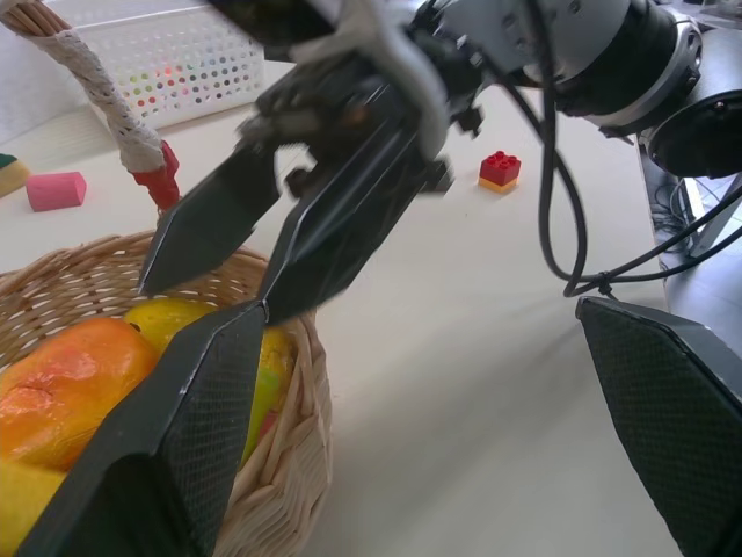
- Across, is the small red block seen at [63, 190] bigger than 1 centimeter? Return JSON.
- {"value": true}
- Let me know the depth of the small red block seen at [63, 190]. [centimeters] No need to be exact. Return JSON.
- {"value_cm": 47}
